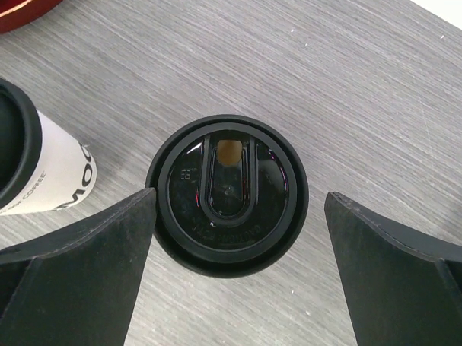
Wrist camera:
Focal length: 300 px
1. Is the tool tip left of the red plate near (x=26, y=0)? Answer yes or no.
No
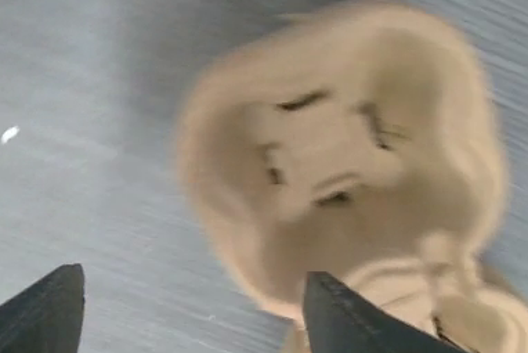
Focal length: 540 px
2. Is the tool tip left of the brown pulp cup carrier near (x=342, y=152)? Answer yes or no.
Yes
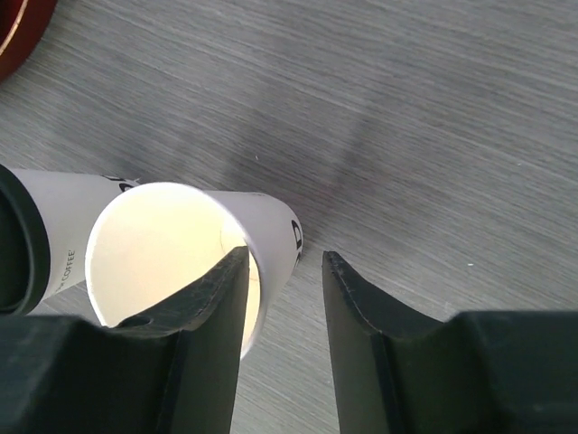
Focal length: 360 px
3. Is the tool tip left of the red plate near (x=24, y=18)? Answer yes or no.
No
